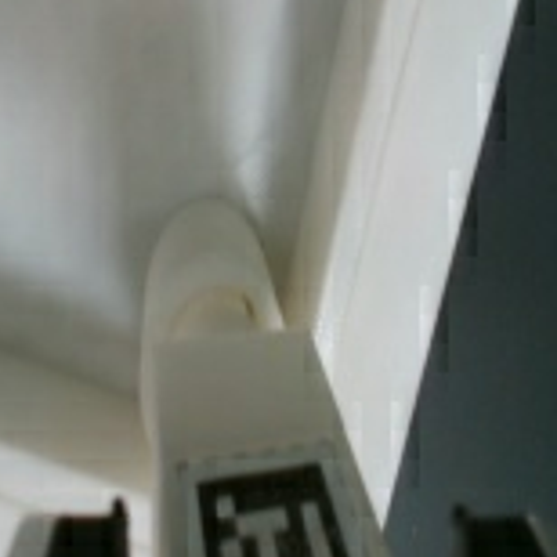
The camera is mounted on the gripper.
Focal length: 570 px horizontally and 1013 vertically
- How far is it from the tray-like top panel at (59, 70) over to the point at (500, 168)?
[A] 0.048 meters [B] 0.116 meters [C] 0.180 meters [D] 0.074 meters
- [B] 0.116 meters
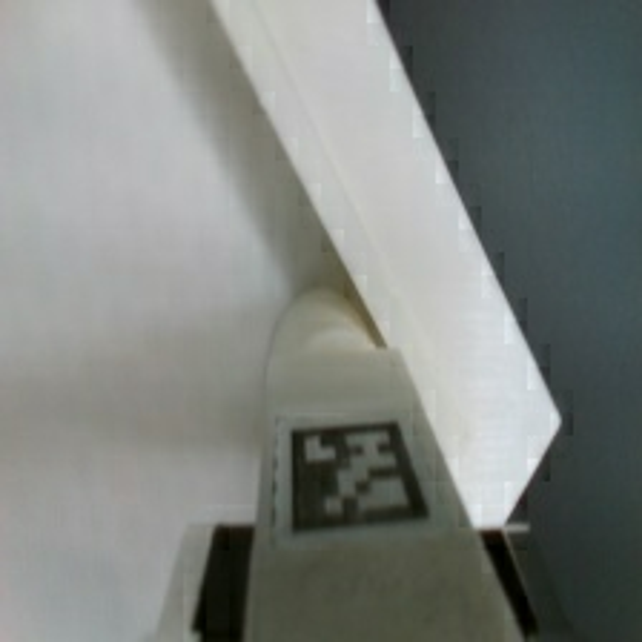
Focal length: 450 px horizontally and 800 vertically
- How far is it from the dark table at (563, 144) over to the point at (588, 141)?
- 0.009 meters
